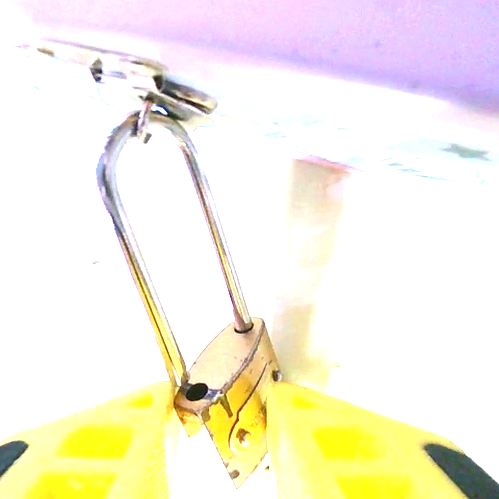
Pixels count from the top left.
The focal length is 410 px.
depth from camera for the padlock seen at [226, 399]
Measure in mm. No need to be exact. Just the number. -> 83
